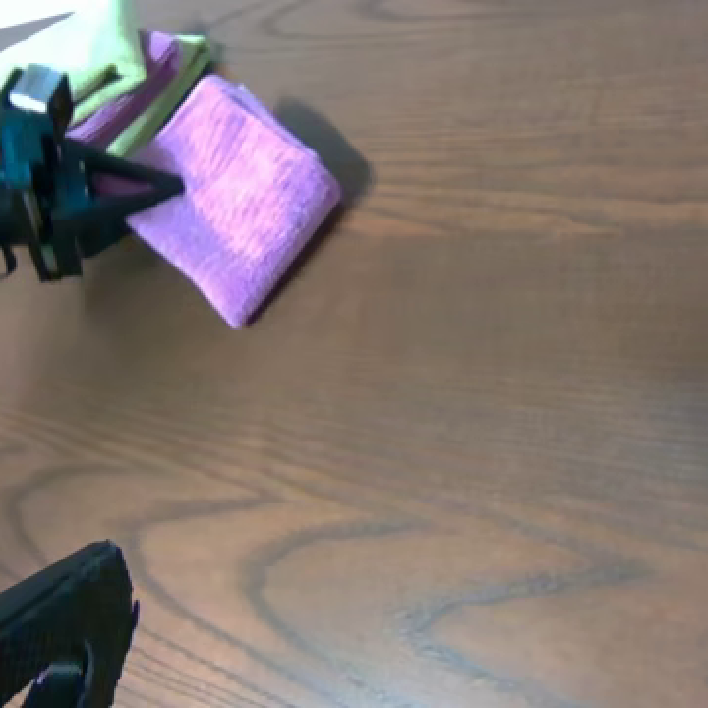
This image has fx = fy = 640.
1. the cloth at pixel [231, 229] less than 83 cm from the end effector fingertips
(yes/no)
yes
